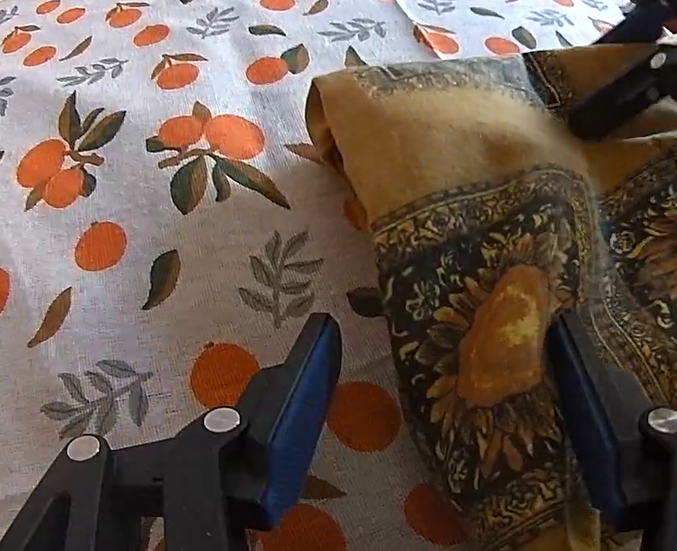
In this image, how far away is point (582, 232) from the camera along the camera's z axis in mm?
115

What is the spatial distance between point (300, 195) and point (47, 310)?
9.0 centimetres

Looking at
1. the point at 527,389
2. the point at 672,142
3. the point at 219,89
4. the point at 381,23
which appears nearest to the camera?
the point at 527,389

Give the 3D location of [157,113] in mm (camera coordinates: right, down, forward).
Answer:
(-73, -59, 178)

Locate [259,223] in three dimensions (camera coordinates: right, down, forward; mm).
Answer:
(-25, -16, 153)

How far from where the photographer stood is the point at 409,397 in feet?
0.36

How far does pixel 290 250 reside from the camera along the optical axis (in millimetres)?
148

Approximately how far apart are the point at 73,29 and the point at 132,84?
0.08m

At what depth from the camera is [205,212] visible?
0.15 meters

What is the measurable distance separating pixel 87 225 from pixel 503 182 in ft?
0.42

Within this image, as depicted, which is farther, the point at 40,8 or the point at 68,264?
the point at 40,8

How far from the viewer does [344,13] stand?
23.0cm

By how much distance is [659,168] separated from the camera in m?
0.13

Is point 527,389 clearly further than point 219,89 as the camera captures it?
No

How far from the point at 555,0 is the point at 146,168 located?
0.27 metres

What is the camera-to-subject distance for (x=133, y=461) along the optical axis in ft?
0.26

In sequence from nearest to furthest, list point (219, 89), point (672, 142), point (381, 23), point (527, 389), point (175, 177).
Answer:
point (527, 389) < point (672, 142) < point (175, 177) < point (219, 89) < point (381, 23)

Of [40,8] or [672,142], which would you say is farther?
[40,8]

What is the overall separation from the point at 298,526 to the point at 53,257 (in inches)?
4.23

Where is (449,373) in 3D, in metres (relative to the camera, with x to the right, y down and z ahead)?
(0.023, 0.022, 0.104)

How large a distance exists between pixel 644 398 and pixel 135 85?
8.18 inches

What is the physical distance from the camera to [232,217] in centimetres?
15.3

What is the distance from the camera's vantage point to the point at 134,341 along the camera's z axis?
0.13 metres
